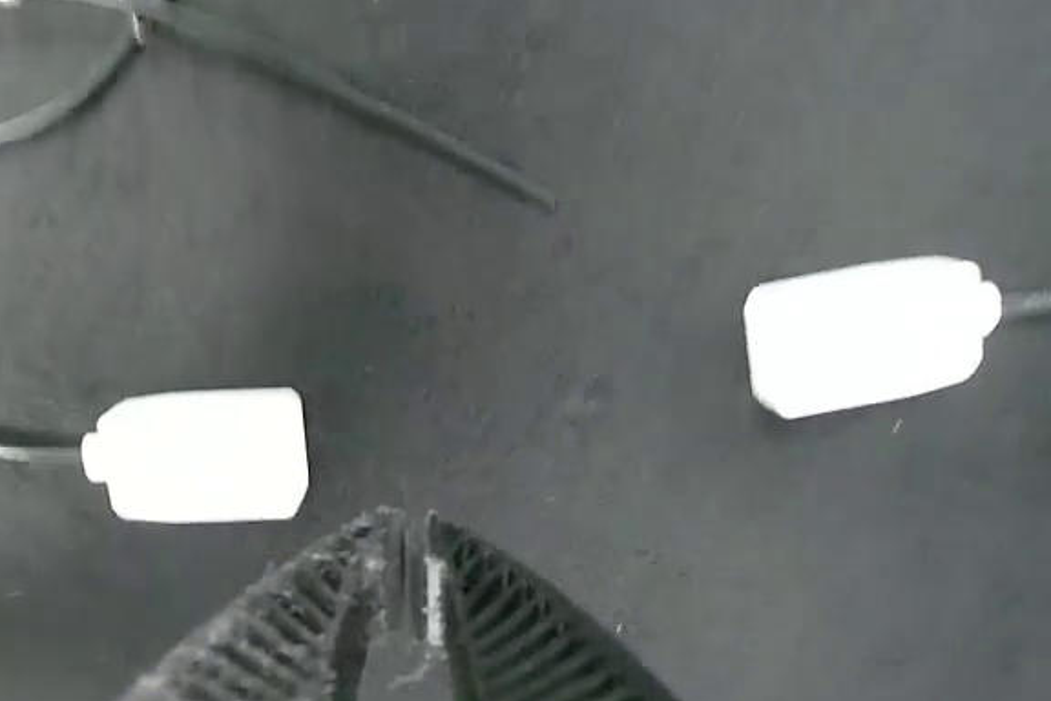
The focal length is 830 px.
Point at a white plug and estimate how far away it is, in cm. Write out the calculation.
Position in the image: (871, 333)
Edge pixels: (748, 356), (1001, 309)
Size in the image = √((1001 - 748)² + (356 - 309)²) = 257 px
Real size ≈ 6.4 cm
Distance = focal length × real size / size in the image = 830 × 6.4 / 257 = 20.7 cm
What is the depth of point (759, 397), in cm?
22.0
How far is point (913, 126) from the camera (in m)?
0.199
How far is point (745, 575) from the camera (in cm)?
23.9
